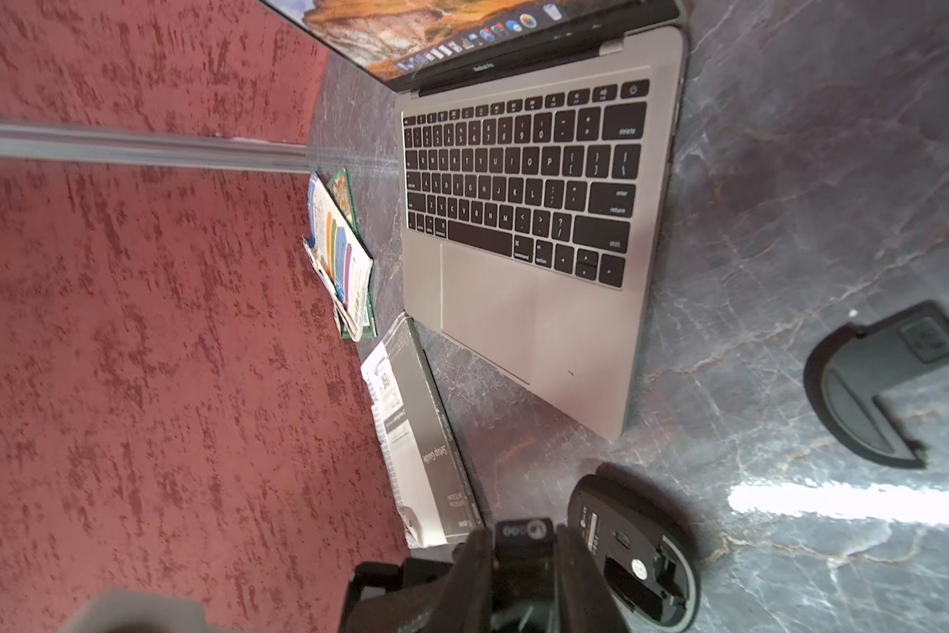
**What distance along the pointing axis separates the jaws from the curved black battery cover at (864, 360)? Use centimeters.**
7.0 cm

**Does the laptop at (539, 91) lie closer than 10 cm to the tips of the claw? Write 1 for yes and 0 for no.**
0

**To have my jaws aim straight at the curved black battery cover at (864, 360), which way in my camera view: up or down?**
up

**gripper to the curved black battery cover at (864, 360): go left or go right?**
right

